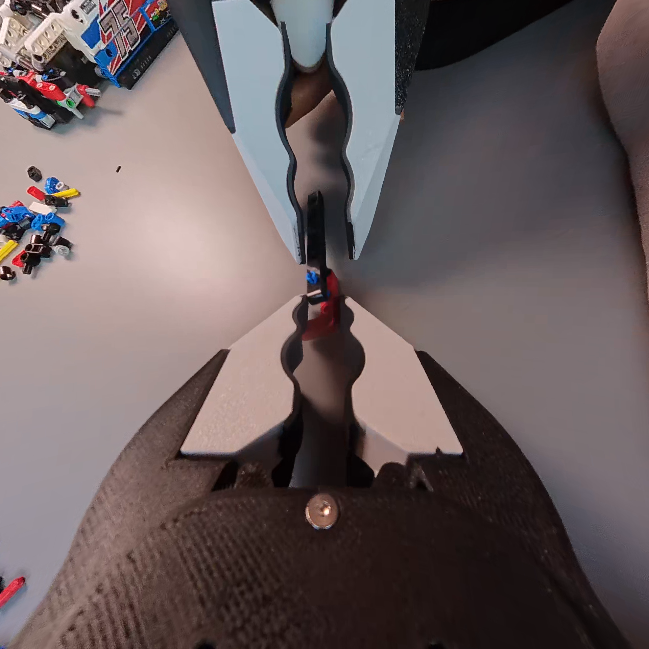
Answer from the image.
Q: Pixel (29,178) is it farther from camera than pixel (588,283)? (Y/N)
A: Y.
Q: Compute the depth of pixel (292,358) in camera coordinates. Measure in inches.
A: 4.1
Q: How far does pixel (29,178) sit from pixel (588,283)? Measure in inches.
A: 16.4
